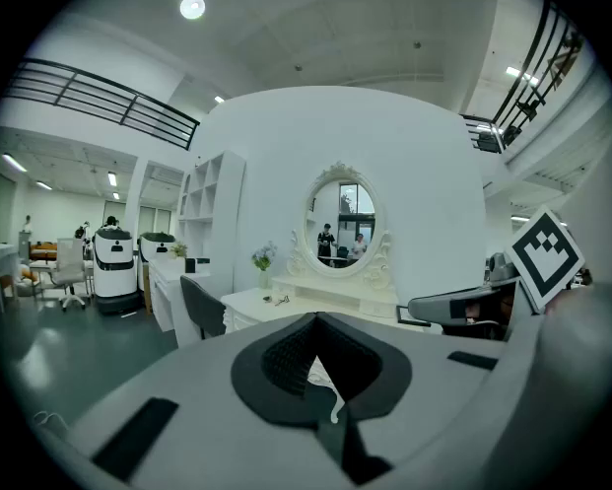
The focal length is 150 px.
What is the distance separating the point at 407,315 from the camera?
0.600 meters

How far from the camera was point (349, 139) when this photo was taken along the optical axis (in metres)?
0.854

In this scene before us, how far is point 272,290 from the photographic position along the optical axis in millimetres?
969

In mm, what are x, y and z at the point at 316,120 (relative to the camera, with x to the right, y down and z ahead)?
(80, -995, 981)

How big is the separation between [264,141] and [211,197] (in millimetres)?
770

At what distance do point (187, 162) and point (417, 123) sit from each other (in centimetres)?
356.6

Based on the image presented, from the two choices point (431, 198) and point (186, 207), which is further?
point (186, 207)

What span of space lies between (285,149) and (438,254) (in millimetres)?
1318

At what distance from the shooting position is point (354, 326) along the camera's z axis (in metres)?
0.083

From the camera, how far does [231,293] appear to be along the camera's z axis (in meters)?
1.334

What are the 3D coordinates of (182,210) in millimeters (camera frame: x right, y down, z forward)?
(-1584, -435, 1584)

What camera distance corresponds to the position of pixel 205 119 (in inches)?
86.92

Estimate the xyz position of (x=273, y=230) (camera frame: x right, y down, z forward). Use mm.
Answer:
(-252, -114, 1135)

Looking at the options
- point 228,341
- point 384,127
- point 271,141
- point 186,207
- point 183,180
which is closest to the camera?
point 228,341

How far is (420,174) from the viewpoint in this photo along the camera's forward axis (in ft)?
2.184

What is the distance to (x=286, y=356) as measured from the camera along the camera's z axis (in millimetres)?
71

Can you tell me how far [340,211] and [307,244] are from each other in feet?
0.992

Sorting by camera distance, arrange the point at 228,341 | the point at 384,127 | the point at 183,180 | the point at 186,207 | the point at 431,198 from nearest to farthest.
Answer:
the point at 228,341 → the point at 431,198 → the point at 384,127 → the point at 186,207 → the point at 183,180

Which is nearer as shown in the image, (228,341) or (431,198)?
(228,341)

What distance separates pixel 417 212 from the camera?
679 mm

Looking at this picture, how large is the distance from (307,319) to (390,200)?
854mm

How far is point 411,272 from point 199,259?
183.7 cm

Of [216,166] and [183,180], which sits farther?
[183,180]
